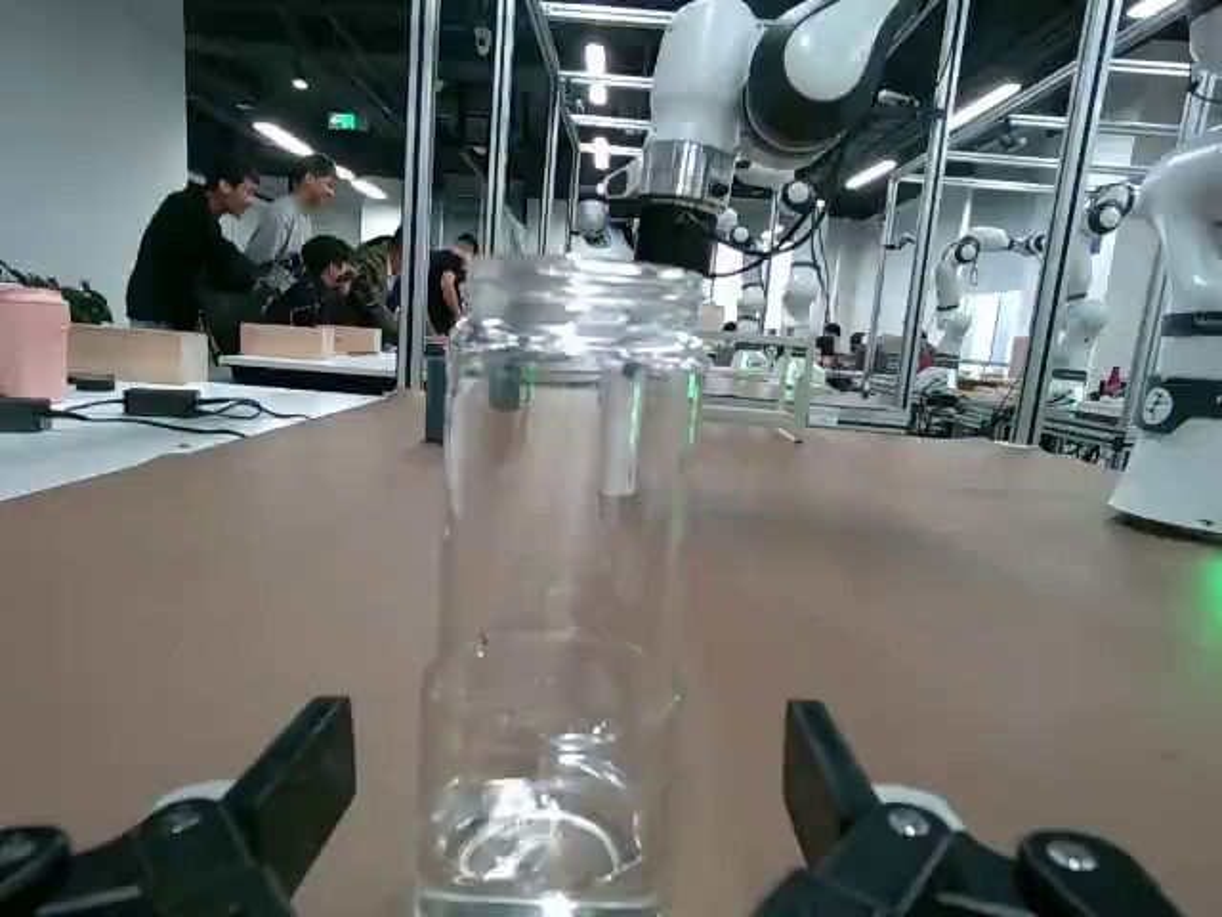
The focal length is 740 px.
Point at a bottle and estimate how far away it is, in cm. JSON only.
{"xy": [548, 711], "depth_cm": 17.0}
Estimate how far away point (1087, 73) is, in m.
1.320
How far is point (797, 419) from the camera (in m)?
1.298
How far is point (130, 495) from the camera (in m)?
0.553
